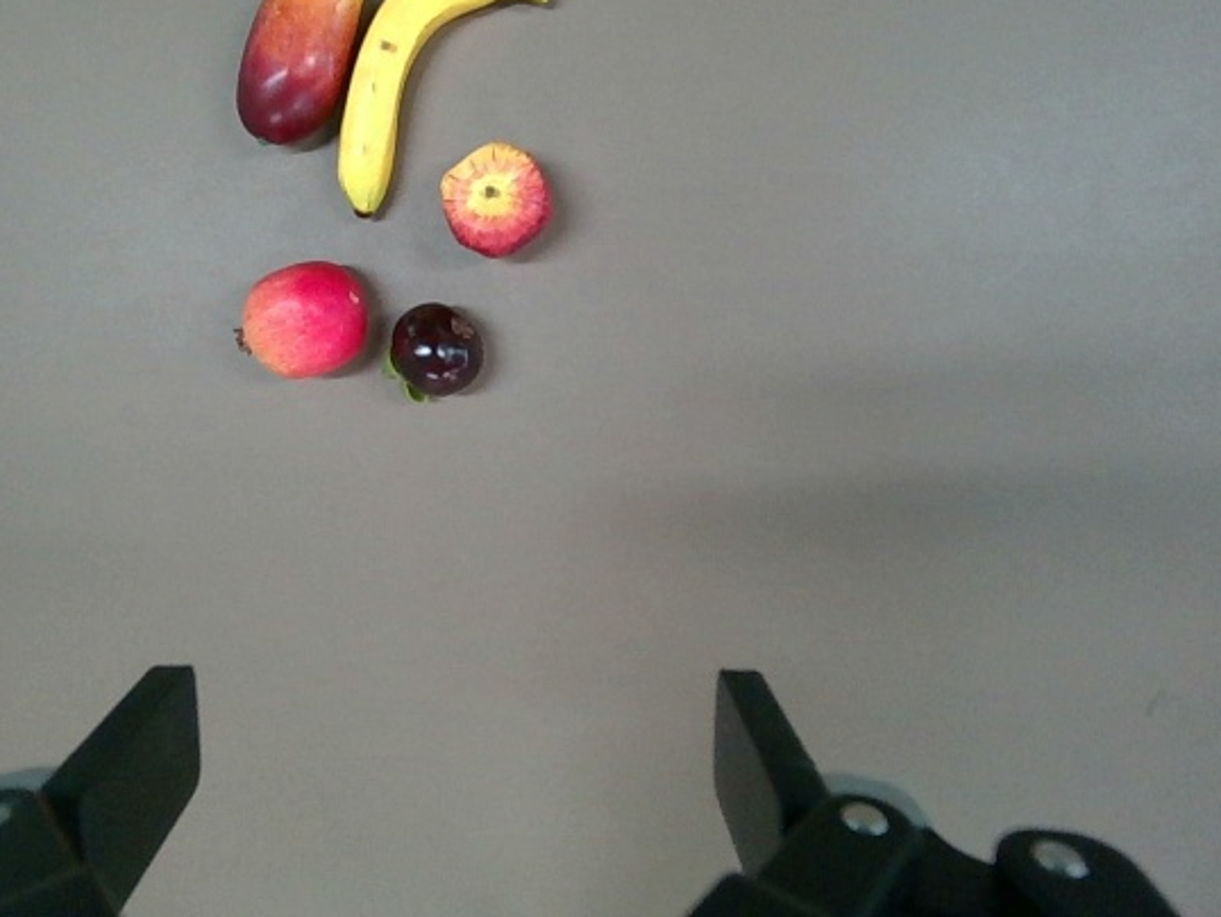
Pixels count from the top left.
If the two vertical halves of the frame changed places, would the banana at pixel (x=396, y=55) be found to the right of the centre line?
yes
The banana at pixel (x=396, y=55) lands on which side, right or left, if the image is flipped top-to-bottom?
left
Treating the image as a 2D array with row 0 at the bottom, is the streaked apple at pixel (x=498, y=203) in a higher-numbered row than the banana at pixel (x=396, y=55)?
no
